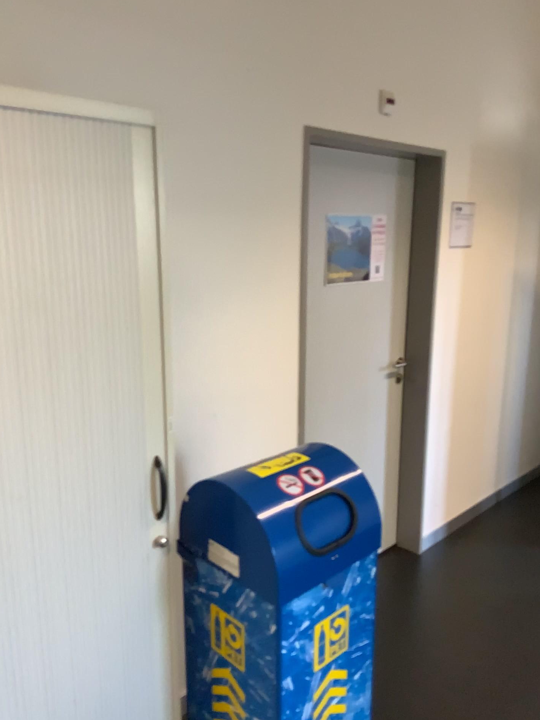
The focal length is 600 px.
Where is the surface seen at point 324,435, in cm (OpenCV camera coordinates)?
(25, 34, 271)

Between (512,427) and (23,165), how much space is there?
136 inches

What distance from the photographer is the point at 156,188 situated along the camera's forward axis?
5.60 ft

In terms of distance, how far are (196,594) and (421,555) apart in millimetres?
1916

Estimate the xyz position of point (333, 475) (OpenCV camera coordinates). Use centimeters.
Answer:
(16, 29, 152)

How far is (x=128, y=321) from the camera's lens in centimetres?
124

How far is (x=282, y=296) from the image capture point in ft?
7.17

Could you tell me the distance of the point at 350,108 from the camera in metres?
2.27

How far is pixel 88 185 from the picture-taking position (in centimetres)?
113

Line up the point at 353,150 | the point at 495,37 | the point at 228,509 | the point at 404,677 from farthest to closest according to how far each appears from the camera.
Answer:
the point at 495,37 > the point at 353,150 > the point at 404,677 > the point at 228,509

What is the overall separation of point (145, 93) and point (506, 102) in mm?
2267

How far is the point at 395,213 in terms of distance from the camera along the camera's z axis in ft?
9.30

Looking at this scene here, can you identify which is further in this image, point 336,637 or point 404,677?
point 404,677

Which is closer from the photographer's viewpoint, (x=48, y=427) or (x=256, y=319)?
(x=48, y=427)

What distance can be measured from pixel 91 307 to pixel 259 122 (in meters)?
1.09

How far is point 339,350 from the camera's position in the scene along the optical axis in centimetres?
267

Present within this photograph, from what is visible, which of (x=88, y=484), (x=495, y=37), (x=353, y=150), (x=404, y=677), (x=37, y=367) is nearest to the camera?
(x=37, y=367)

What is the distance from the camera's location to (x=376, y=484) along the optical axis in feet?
10.2

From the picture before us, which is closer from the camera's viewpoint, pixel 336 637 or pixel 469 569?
pixel 336 637

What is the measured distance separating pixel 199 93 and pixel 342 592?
145 centimetres

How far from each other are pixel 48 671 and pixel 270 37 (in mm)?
1890

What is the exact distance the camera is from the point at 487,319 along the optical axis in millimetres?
3369

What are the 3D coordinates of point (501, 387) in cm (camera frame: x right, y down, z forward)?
(139, 16, 359)
